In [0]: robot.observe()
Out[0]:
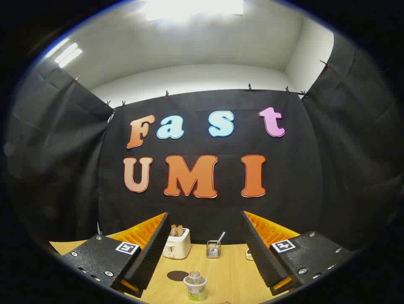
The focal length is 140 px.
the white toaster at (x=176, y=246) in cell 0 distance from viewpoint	0.49 meters
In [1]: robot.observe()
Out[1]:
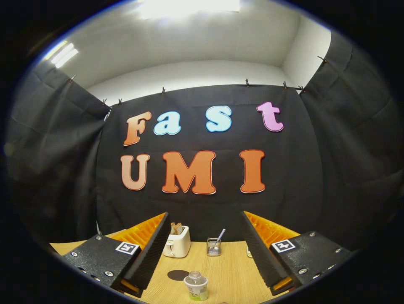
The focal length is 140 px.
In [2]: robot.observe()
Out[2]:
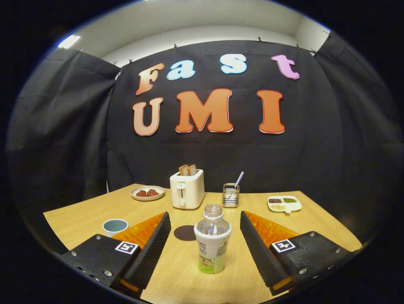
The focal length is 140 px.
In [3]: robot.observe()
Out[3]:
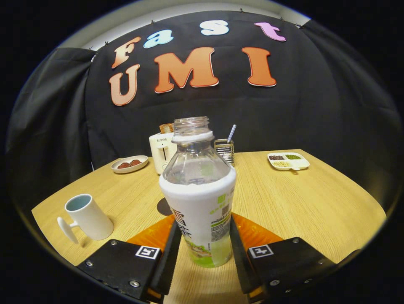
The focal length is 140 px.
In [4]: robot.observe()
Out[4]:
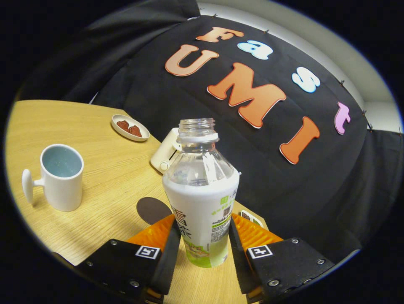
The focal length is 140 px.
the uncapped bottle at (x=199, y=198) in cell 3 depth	0.08 meters
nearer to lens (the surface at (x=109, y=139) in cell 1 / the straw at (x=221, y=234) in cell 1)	The straw at (x=221, y=234) in cell 1
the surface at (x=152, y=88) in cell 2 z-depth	0.93 meters
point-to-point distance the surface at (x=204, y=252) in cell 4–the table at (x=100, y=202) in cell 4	0.23 meters
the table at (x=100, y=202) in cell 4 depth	0.20 meters
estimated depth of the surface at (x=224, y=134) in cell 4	0.66 meters
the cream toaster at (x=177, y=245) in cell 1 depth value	0.48 meters
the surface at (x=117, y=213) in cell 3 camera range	0.26 meters
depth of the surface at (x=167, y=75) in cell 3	0.63 meters
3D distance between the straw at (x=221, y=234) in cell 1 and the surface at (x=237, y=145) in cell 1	0.64 meters
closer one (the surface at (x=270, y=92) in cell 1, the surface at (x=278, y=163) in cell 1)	The surface at (x=278, y=163) in cell 1
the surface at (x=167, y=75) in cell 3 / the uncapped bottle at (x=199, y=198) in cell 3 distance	0.77 meters
